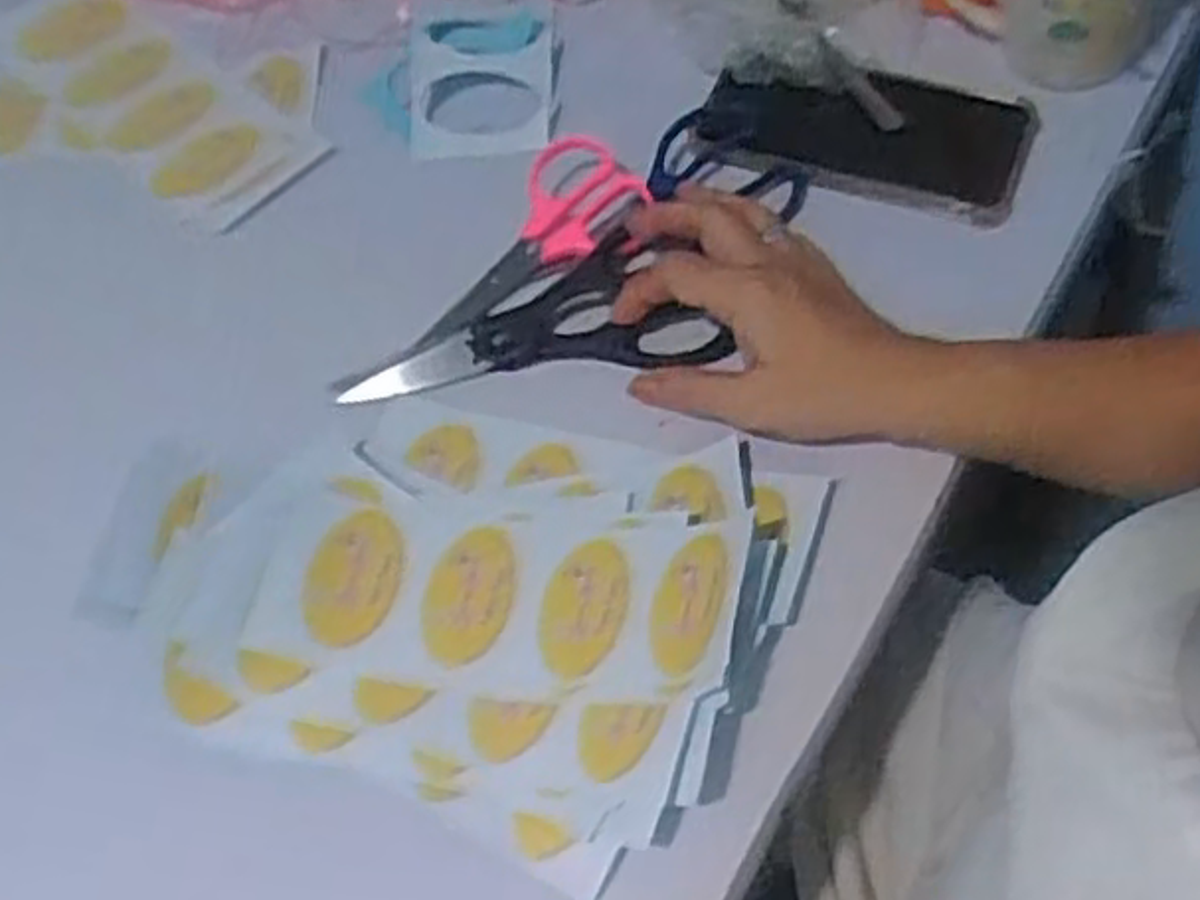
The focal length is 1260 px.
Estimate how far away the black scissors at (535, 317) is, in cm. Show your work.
Edge pixels: (335, 394), (735, 347)
Real span across the view ≈ 18.7 cm
Span in the image = √((735 - 335)² + (394 - 347)²) = 403 px
Depth = focal length · real span / span in the image = 1260 · 18.7 / 403 = 58.5 cm
